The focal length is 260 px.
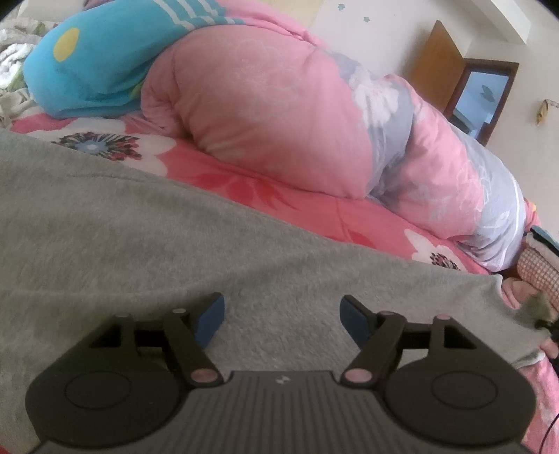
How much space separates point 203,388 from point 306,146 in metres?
0.336

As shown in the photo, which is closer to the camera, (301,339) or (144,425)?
(144,425)

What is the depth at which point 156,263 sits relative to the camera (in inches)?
6.04

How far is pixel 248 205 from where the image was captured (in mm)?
300

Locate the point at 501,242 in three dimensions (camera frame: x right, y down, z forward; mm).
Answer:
(550, 11, 479)

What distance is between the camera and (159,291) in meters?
0.137

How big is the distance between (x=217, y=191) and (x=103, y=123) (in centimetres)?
23.0

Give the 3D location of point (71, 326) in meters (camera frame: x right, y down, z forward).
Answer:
(-0.103, 0.043, 0.092)

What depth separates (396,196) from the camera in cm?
49.4

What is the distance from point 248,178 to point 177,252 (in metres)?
0.204

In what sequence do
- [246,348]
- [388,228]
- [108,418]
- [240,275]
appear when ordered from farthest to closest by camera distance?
[388,228]
[240,275]
[246,348]
[108,418]

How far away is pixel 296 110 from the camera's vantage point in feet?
1.056

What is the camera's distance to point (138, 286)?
5.29 inches

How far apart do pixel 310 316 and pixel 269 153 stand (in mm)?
239

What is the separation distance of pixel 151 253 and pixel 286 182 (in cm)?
25.4

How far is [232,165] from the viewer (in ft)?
1.152

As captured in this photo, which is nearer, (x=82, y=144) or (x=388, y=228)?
(x=82, y=144)

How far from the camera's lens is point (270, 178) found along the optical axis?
36.6cm

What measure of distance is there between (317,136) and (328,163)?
0.045m

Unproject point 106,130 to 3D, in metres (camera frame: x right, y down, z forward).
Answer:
(-0.256, -0.157, 0.295)

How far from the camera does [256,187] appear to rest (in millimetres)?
343

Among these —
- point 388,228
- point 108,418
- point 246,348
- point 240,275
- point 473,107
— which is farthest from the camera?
point 473,107
